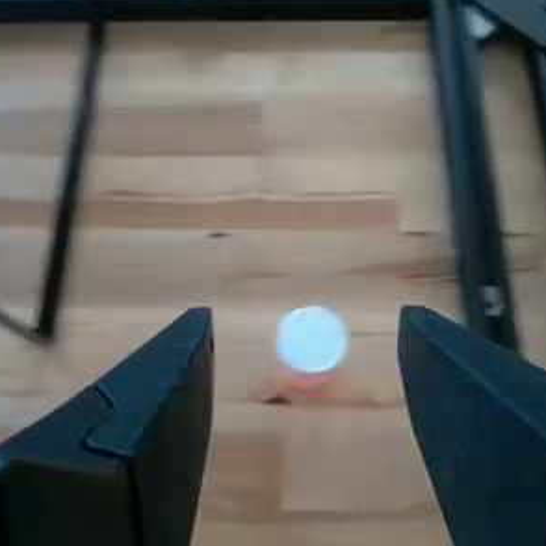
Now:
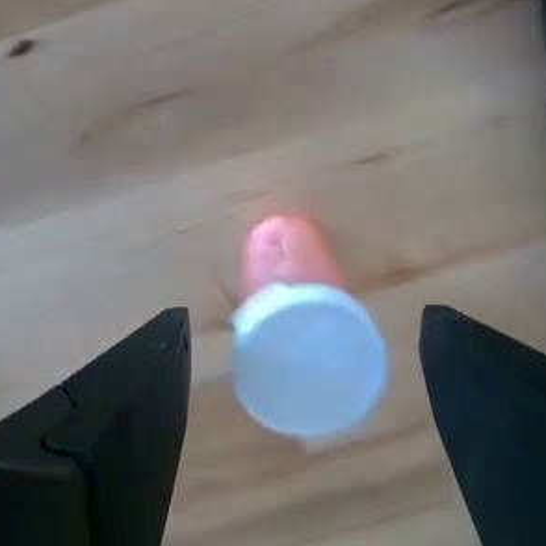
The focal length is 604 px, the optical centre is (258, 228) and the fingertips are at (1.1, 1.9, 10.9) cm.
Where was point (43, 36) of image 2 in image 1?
[229, 233]
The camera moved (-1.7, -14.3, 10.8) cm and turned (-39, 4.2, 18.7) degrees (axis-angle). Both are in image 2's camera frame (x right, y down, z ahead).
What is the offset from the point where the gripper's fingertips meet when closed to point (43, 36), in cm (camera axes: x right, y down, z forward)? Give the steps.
Same point in image 1: (229, 233)
Lens distortion: small
With the camera's turn undone = (229, 233) rotated by (39, -4.2, -18.7) degrees = (92, -222)
Disparity in y = -222 - 36 = -258 px
Pixels from centre = -222 - 228 = -450 px
Depth = (focal length × move down - pixels from centre × move ahead) / disparity = (604 × (-14.3) - (-450) × 10.8) / (-258) = (-8637.2 - (-4860)) / (-258) = -3777.2 / (-258) = 14.6 cm
Right of the camera = (x - centre x) × depth / focal length = (43 - 258) × 14.6 / 604 = -5.2 cm
Down from the camera = (y - centre y) × depth / focal length = (36 - 228) × 14.6 / 604 = -4.6 cm
From the fingertips = (right, down, depth) - fingertips = (-5.2, -4.6, 14.6) - (1.1, 1.9, 10.9) = (-6.3, -6.5, 3.7) cm
Between the fingers? no
